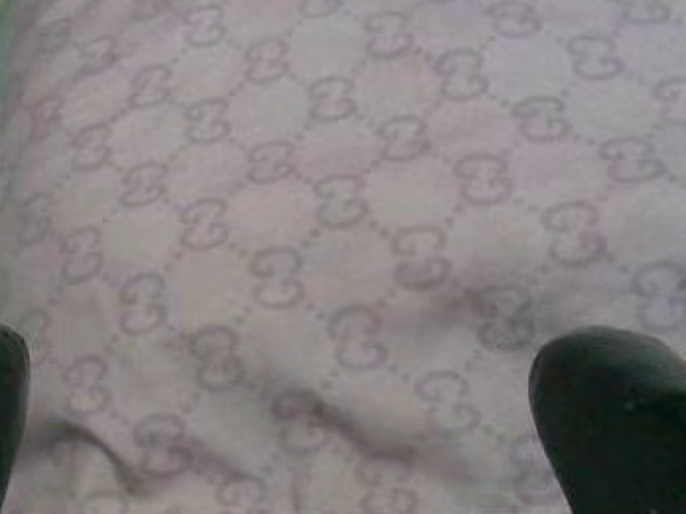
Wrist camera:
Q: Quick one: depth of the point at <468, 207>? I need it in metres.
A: 0.196 m
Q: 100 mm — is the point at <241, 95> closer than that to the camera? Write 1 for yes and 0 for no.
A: 0
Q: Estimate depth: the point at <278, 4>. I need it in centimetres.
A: 23.0 cm
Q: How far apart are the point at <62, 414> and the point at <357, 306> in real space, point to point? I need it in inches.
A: 3.0 in
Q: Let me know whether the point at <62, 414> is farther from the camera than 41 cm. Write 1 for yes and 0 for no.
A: 0
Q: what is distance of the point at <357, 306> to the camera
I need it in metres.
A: 0.185 m
